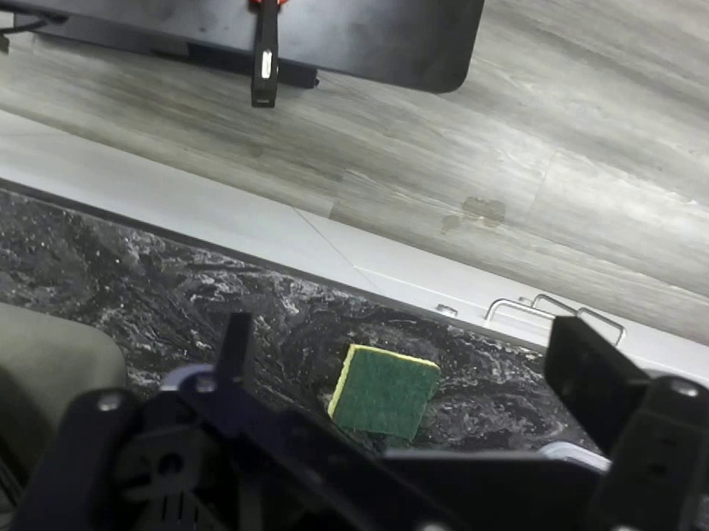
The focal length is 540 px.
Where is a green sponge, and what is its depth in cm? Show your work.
Location: (388, 380)
Opposite edges: (337, 382), (425, 403)
Span in pixels = √((425 − 337)² + (403 − 382)²) = 90 px
Real span ≈ 8.2 cm
Distance = focal length × real span / span in pixels = 540 × 8.2 / 90 = 49.2 cm
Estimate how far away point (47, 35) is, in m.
1.171
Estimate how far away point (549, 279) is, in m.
1.489
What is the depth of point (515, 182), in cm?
140.1
